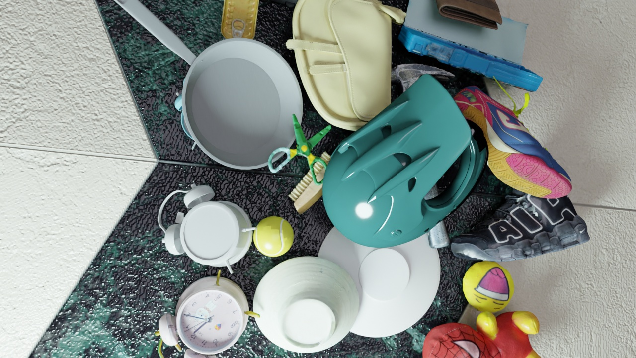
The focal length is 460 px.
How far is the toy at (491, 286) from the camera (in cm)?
81.9
